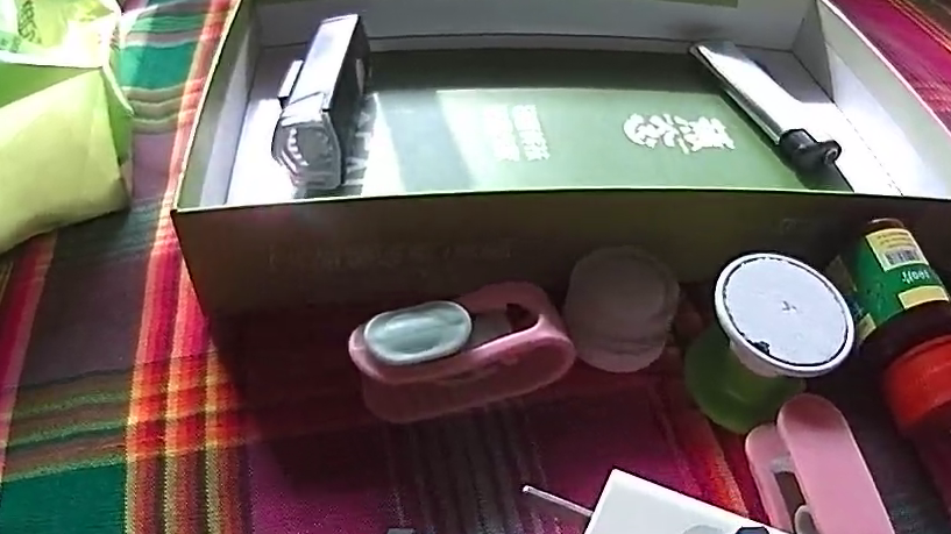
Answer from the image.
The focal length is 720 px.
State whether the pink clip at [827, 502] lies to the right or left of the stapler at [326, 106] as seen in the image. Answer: Right.
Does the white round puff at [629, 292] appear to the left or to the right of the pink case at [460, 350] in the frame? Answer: Right.
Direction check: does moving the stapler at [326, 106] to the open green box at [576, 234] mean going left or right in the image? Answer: Right.
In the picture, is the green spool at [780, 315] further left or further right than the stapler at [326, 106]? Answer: Right.
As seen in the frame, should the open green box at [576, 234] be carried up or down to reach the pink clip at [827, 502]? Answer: Down.
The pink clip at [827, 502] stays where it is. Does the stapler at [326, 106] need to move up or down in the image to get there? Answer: Down.
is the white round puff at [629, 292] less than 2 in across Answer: Yes.
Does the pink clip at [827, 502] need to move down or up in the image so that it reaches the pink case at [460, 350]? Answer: Up.
